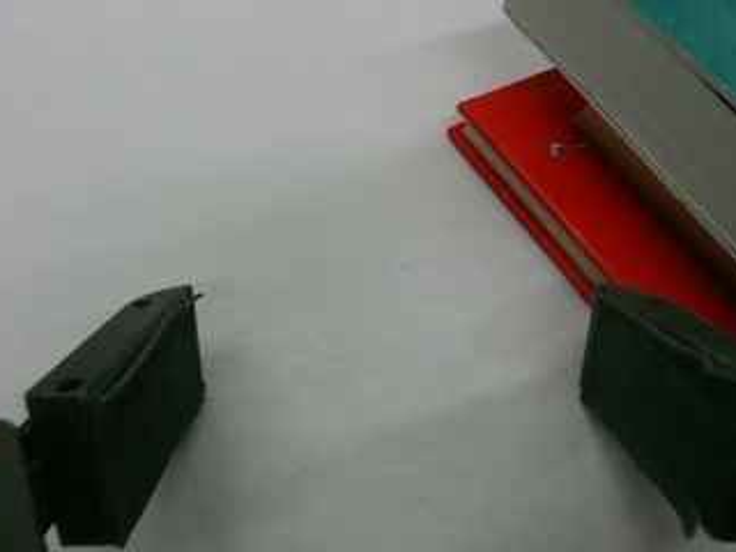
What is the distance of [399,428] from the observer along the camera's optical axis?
0.099 metres

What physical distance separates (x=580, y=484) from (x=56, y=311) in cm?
11.5

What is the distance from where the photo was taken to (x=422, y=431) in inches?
3.88

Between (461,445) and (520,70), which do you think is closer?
(461,445)

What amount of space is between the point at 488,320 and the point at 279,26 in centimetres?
11.5

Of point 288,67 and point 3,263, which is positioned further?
point 288,67

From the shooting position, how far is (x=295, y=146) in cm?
13.3

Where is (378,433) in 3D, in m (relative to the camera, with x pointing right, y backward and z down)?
(0.002, -0.098, 0.031)

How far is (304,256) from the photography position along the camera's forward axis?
11.7 cm

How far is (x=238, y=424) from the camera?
3.86 inches

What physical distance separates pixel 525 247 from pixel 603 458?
0.048m

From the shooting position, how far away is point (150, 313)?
7.5 cm

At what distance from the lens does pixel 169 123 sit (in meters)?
0.136

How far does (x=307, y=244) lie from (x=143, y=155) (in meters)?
0.053

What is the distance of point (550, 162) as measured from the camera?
11.7 centimetres

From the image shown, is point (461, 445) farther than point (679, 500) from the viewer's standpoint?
Yes

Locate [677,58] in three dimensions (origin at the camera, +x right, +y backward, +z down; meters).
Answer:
(0.052, -0.085, -0.037)

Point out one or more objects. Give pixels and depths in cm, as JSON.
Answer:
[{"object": "red book", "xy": [603, 196], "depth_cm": 11.3}]
